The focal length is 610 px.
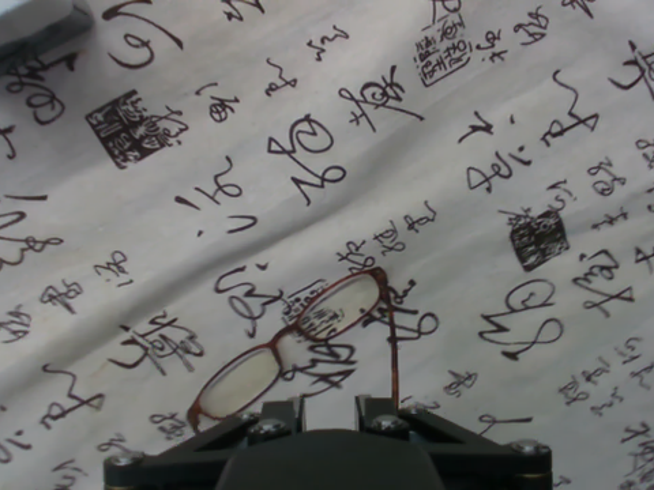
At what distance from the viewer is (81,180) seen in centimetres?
31.2

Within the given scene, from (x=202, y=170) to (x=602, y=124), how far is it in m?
0.222

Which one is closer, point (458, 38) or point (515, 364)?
point (458, 38)

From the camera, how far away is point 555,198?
1.133 ft

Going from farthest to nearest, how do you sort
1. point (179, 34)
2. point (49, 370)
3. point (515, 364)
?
point (515, 364)
point (49, 370)
point (179, 34)

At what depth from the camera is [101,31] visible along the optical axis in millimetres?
299

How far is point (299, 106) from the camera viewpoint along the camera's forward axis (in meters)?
0.318

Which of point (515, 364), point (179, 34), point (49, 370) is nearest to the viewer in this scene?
point (179, 34)

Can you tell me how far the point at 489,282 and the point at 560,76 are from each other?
0.120m

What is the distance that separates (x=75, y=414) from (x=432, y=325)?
0.202 m

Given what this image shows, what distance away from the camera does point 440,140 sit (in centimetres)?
33.1

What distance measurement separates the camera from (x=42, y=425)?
13.21 inches

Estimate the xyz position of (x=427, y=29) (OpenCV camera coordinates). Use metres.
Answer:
(0.051, -0.110, 0.314)

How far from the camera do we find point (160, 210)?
32.0 centimetres

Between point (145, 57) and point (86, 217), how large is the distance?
0.085 metres

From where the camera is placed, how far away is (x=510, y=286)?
0.355 metres

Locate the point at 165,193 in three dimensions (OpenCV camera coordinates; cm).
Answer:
(-8.3, -2.6, 31.9)

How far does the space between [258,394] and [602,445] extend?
0.721 ft

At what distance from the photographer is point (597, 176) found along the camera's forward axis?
34.7cm

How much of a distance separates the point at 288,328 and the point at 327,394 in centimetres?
4.6

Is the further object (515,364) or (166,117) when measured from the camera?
(515,364)

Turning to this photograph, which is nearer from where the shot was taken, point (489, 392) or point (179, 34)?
point (179, 34)

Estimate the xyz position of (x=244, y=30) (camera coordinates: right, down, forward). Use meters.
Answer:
(-0.041, -0.107, 0.307)
